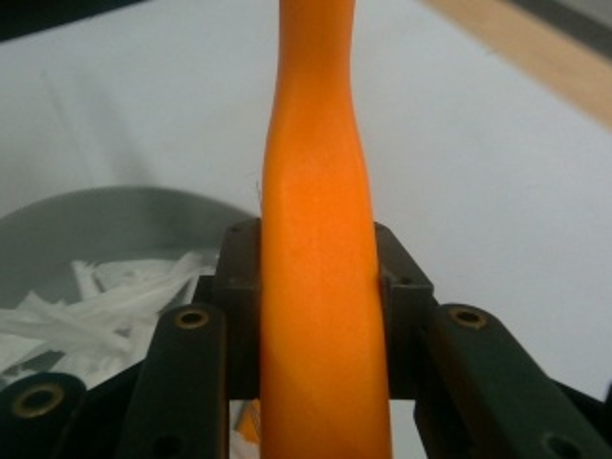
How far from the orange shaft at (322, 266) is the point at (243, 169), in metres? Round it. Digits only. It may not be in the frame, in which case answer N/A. 0.17
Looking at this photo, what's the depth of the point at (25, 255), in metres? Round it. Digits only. 0.18
